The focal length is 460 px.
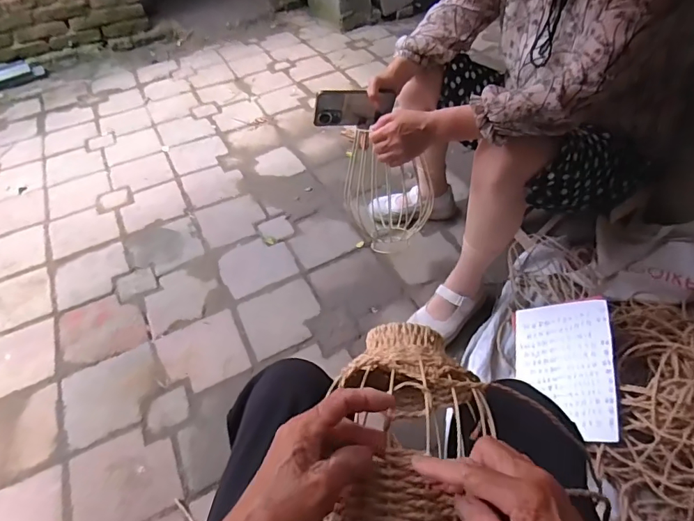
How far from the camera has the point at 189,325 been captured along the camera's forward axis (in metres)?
1.187

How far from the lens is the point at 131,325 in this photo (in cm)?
120.6

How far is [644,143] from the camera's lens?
92.9 cm

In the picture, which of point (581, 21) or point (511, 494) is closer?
point (511, 494)

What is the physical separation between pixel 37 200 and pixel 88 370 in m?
0.789

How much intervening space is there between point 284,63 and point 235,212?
111.1 centimetres

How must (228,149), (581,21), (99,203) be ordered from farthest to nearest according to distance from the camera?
(228,149) → (99,203) → (581,21)

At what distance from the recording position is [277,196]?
1.521 m

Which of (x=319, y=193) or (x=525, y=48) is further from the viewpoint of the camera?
(x=319, y=193)

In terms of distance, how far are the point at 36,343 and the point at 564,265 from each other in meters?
1.346

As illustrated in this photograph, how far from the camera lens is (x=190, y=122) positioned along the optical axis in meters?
1.887

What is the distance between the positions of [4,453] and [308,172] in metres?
1.094

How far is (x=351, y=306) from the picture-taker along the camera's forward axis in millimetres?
1198

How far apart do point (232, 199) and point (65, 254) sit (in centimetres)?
50.5

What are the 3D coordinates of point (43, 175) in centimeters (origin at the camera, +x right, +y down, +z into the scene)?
(-108.4, -30.8, 169.1)

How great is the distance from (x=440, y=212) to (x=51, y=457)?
1.102m

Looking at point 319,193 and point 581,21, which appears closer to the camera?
point 581,21

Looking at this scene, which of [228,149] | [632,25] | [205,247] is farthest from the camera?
[228,149]

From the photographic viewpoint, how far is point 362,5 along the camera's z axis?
2.405m

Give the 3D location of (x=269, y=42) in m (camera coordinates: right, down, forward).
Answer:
(-0.414, -1.164, 2.451)

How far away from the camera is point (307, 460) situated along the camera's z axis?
320 millimetres

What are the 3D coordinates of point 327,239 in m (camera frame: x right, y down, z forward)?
(-0.057, -0.063, 1.353)

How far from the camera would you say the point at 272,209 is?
4.836 ft
